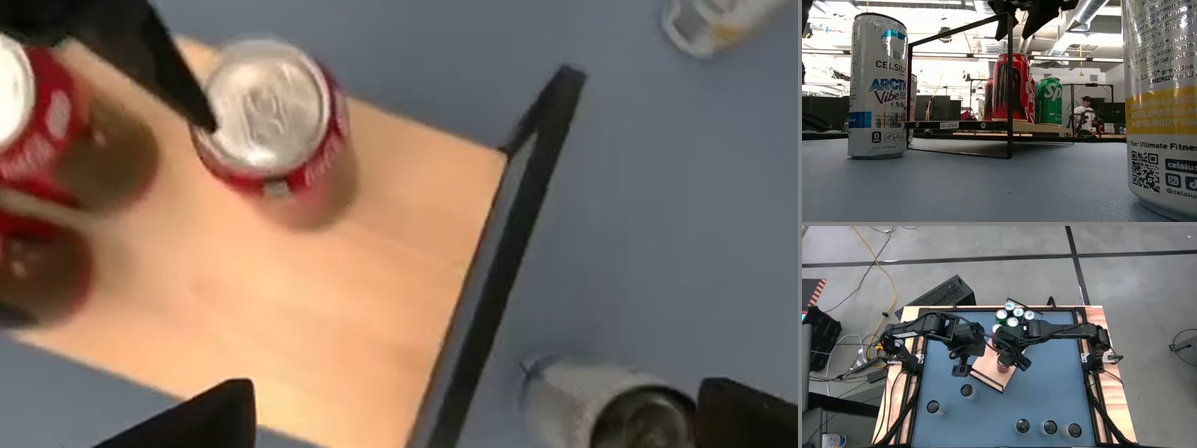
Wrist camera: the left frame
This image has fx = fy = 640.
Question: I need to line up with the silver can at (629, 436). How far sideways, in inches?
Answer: Right 3.1 inches

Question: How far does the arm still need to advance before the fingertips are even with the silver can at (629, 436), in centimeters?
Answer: 13.6 centimeters

